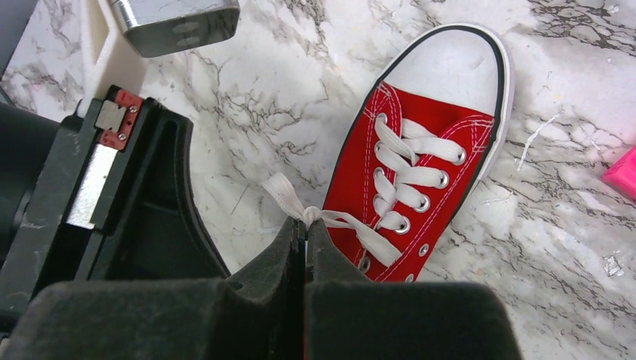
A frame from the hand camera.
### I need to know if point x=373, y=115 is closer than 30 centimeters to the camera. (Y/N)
Y

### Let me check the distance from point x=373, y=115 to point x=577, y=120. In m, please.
approx 0.120 meters

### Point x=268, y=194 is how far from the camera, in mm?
It's roughly 269 millimeters from the lens.

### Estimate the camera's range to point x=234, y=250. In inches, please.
Looks like 11.0 inches.

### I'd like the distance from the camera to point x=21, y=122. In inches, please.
The camera is 4.5 inches from point x=21, y=122.

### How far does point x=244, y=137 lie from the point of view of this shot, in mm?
About 280 millimeters.

